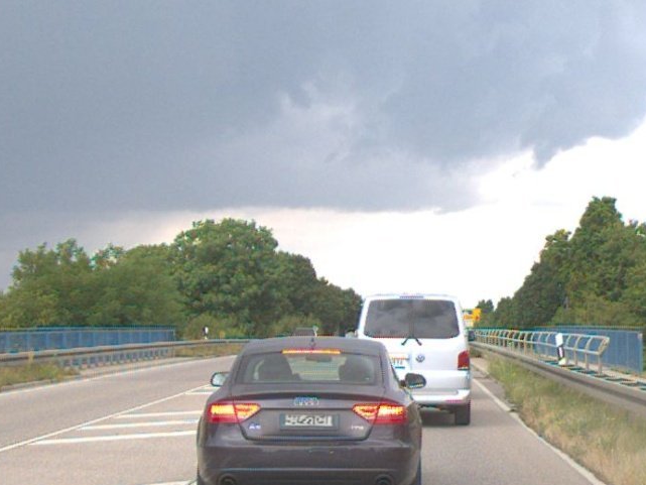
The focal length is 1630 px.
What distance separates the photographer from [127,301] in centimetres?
7419

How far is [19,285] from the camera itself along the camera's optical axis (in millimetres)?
77960

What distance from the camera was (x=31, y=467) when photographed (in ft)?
58.2

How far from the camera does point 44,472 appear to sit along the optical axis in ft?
56.2

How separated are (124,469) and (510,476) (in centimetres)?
420

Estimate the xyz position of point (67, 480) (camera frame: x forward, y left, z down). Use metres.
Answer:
(16.41, 2.54, 2.26)

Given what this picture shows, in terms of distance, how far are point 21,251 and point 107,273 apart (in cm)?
385

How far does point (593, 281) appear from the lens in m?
78.9

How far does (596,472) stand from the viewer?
16.7 meters

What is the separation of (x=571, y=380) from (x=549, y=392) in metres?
1.46

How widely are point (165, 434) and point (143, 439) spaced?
891 millimetres

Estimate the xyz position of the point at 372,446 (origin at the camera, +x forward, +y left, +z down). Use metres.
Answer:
(12.32, -0.38, 1.47)

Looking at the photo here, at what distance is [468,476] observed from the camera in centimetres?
1656

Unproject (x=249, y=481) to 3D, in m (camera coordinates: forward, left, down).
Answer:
(12.48, 0.56, 1.74)

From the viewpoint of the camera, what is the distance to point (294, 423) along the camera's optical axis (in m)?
12.4

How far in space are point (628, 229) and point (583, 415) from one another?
57842 mm

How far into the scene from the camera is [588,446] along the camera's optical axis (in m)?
18.7
